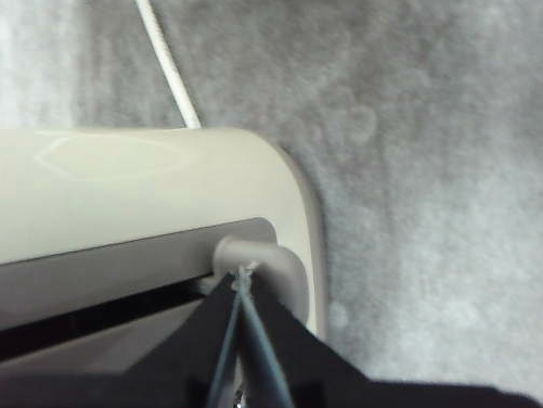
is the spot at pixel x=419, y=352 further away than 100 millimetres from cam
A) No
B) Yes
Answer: B
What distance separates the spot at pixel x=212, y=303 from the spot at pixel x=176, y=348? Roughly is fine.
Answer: 20 millimetres
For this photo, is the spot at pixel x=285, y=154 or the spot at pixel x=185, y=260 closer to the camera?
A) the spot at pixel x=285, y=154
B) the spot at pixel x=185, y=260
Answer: B
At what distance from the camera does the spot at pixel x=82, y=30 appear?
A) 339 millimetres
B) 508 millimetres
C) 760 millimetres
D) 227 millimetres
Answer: A
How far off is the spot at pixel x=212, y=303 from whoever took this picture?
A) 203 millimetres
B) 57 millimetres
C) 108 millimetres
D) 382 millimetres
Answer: C
